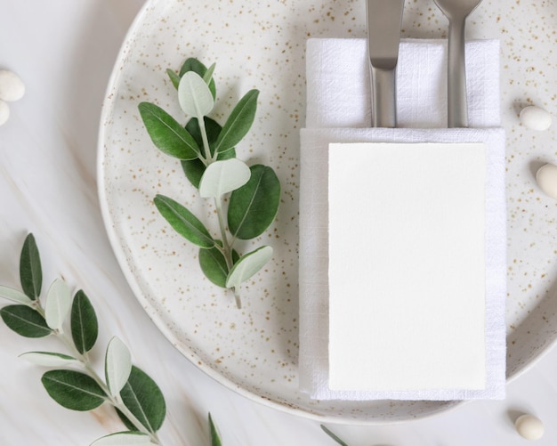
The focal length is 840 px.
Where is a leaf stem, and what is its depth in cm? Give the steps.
Pixel: (226, 247)
Edges: (216, 198), (238, 307)
Size in the image = sqrt((238 - 216)^2 + (307 - 198)^2) = 111 px
Actual size: about 5.9 cm
Distance from the camera = focal length * actual size / size in the image = 840 * 5.9 / 111 = 44.6 cm
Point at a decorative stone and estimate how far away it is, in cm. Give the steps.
Pixel: (536, 117)
Edges: (520, 113), (551, 123)
Size in the image = sqrt((551 - 520)^2 + (123 - 113)^2) = 33 px
Actual size: about 1.7 cm
Distance from the camera = focal length * actual size / size in the image = 840 * 1.7 / 33 = 43.3 cm
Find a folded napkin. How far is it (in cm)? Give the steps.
Pixel: (422, 125)
Edges: (392, 397), (403, 42)
Size in the image = sqrt((403 - 392)^2 + (397 - 42)^2) = 355 px
Actual size: about 18.2 cm
Distance from the camera = focal length * actual size / size in the image = 840 * 18.2 / 355 = 43.1 cm
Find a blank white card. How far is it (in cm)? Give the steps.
Pixel: (407, 265)
Edges: (407, 144), (407, 388)
Size in the image = 388 - 144 = 244 px
Actual size: about 12.1 cm
Distance from the camera = focal length * actual size / size in the image = 840 * 12.1 / 244 = 41.7 cm
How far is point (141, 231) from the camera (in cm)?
45.1
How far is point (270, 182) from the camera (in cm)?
43.8
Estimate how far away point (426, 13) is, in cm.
44.9
